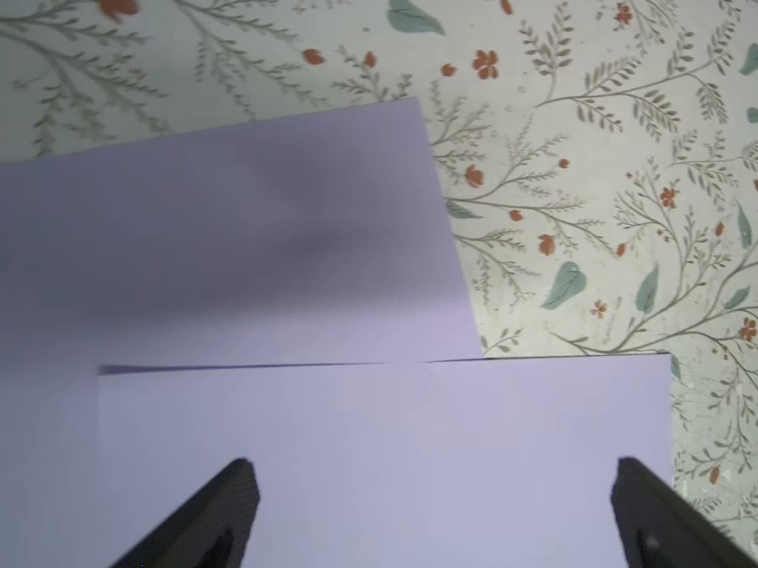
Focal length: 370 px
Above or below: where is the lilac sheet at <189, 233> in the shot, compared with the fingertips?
above
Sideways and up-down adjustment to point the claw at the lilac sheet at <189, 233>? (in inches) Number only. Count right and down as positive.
[-4, -1]
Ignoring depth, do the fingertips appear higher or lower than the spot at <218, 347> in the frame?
lower
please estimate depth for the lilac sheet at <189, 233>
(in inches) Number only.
6
